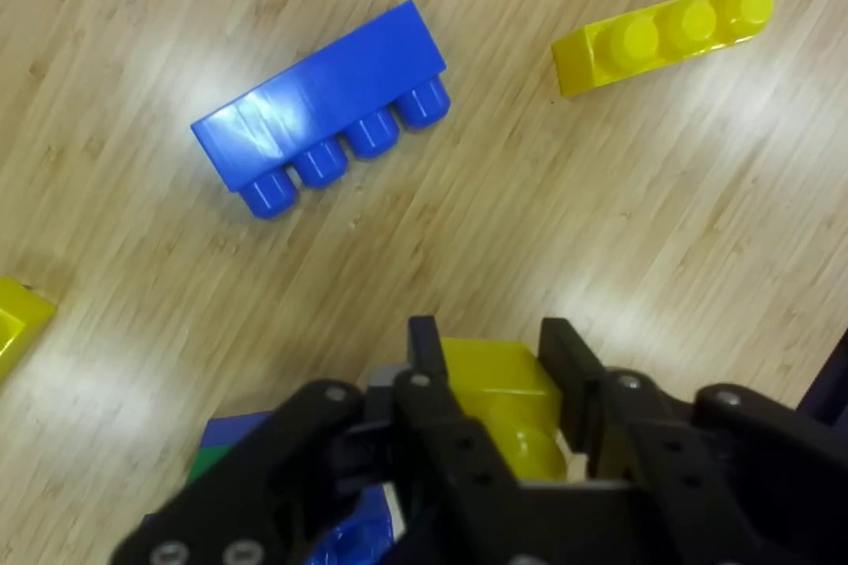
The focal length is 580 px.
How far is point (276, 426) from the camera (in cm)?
10.8
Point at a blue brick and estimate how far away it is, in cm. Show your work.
Location: (371, 73)
Edges: (222, 177), (438, 51)
Span in pixels = √((438 − 222)² + (177 − 51)²) = 250 px
Real span ≈ 12.5 cm
Distance from the camera = focal length × real span / span in pixels = 580 × 12.5 / 250 = 29.0 cm
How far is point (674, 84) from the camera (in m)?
0.35
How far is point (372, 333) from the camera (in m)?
0.34
